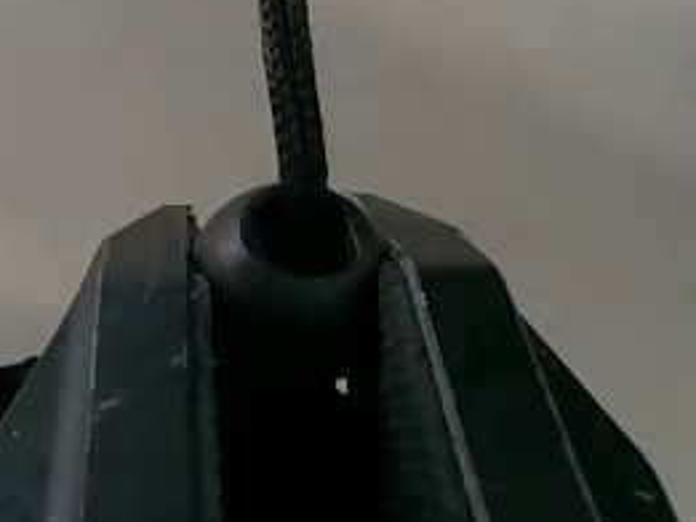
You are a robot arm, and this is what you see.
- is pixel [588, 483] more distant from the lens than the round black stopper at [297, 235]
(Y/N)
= N
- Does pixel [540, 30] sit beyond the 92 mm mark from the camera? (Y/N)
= Y
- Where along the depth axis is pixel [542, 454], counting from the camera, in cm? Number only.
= 6.6
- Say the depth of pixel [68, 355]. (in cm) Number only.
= 7.1
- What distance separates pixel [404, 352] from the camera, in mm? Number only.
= 73
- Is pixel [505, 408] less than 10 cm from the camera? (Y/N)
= Y
